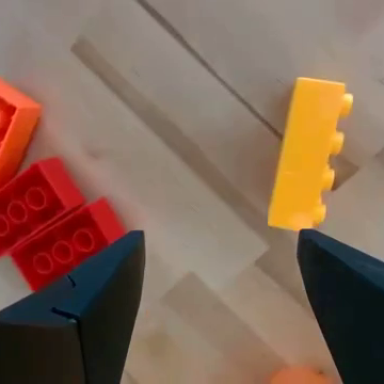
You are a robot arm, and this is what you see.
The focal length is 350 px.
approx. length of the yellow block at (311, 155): 63 mm
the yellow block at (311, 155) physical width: 21 mm
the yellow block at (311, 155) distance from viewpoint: 144 mm
